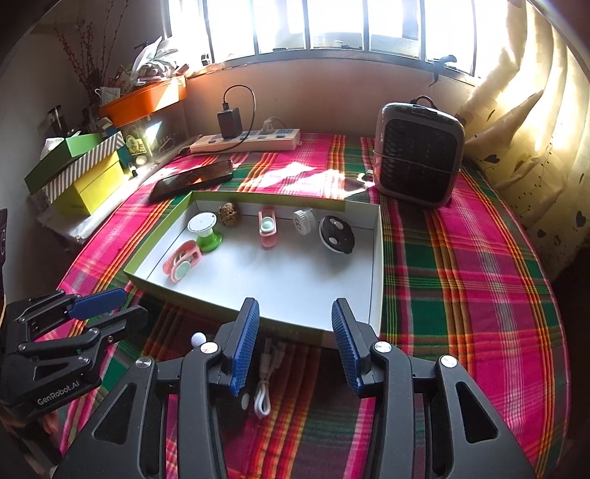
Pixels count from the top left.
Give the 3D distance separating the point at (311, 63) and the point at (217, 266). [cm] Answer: 50.7 cm.
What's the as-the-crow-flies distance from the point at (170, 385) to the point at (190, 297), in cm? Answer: 10.6 cm.
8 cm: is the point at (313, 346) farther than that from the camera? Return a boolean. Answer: True
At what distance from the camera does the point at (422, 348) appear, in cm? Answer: 15.3 cm.
